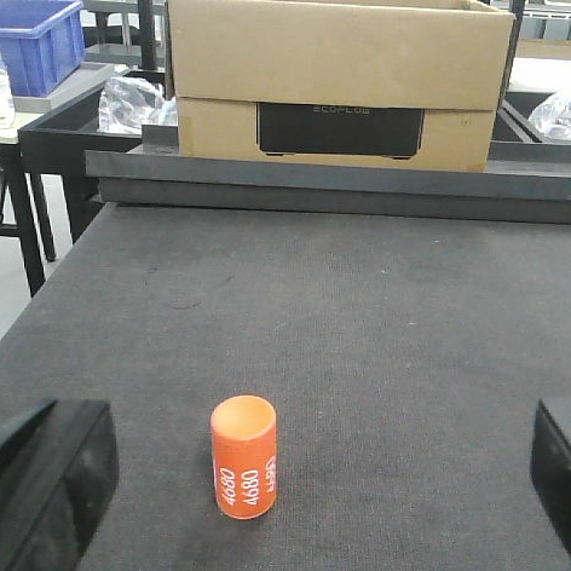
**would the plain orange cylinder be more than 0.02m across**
yes

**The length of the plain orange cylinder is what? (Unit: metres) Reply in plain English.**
I make the plain orange cylinder about 0.09m.

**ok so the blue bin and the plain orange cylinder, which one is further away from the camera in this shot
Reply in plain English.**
The more distant is the blue bin.

